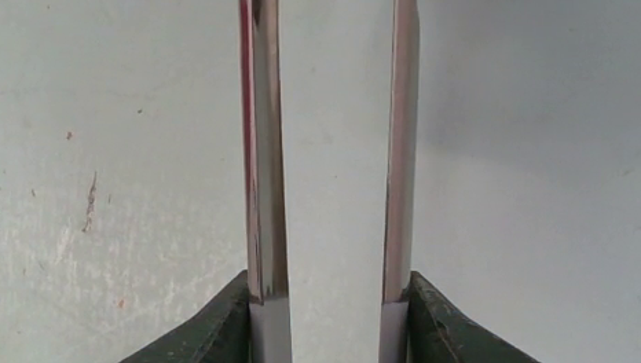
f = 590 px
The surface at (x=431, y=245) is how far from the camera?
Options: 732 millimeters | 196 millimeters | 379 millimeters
196 millimeters
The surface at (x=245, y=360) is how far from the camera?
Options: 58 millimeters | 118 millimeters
118 millimeters
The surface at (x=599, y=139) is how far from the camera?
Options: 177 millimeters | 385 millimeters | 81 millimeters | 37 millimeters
177 millimeters
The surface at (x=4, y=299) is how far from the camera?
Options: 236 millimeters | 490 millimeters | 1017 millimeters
236 millimeters
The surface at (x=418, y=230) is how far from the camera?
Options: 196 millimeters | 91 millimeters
196 millimeters
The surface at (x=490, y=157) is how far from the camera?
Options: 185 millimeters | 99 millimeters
185 millimeters
